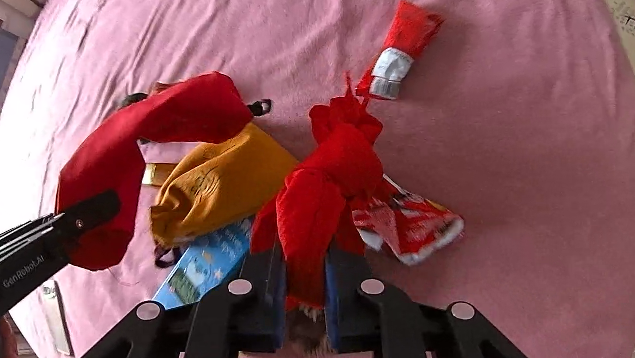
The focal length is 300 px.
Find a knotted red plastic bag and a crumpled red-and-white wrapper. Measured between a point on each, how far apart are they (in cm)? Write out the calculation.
Knotted red plastic bag: at (333, 179), depth ≈ 13.9 cm
Crumpled red-and-white wrapper: at (410, 223), depth ≈ 20.1 cm
Gap in the image plane ≈ 7.4 cm
Depth gap = 20.1 - 13.9 = 6.2 cm
Straight-line distance = √(gap in the image plane² + depth gap²) = √(7.4² + 6.2²) = 9.7 cm
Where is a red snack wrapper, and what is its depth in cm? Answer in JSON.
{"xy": [406, 43], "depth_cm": 23.0}
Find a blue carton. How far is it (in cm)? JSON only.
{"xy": [207, 261], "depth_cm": 22.7}
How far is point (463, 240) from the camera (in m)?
0.203
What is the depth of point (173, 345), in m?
0.062
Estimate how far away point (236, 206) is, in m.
0.211
